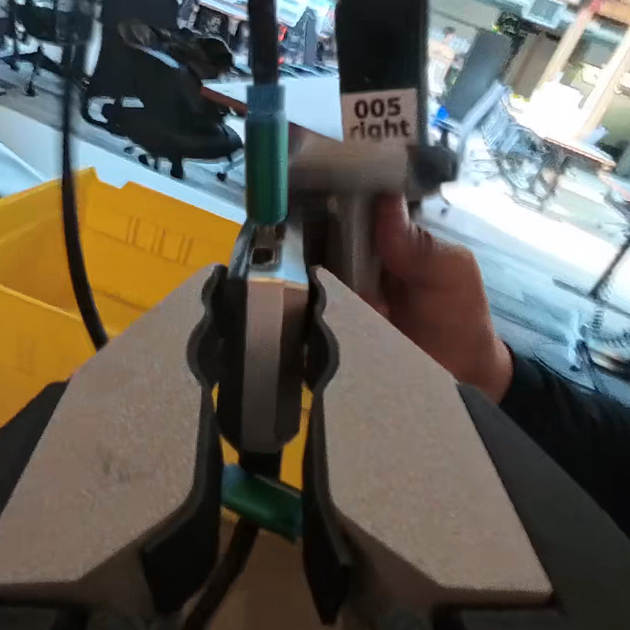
**What's the camera's distance to the thin grey HDMI switch at [264, 346]?**
The thin grey HDMI switch at [264, 346] has a depth from the camera of 0.113m.

**ok so the yellow bin at [1, 303] and the green HDMI plug at [266, 173], which one is further away from the camera in this shot**
Checking the yellow bin at [1, 303] against the green HDMI plug at [266, 173], the farther from the camera turns out to be the yellow bin.

**Tell me: the spot at [567, 617] or the spot at [253, 368], which is nearer the camera?**
In this photo, of the spot at [567, 617] and the spot at [253, 368], the one closer to the camera is the spot at [567, 617].

